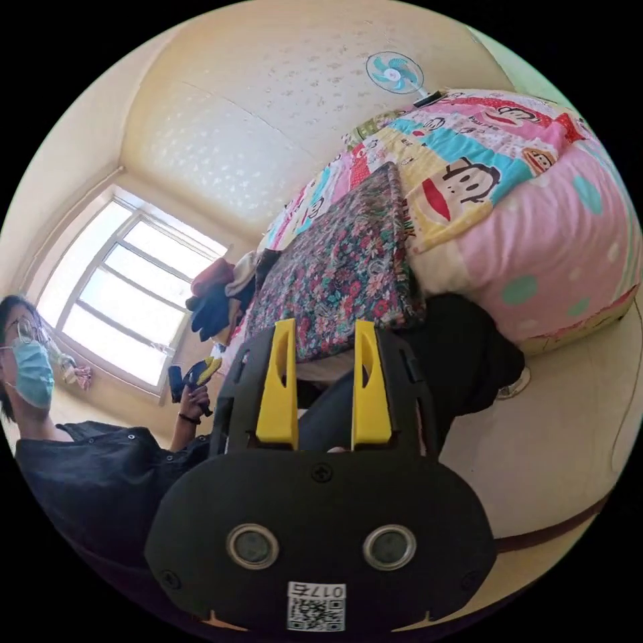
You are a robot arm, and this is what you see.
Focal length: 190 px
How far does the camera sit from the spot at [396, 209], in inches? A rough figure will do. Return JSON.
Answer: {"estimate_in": 12}
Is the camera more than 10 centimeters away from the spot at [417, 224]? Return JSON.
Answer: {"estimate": true}
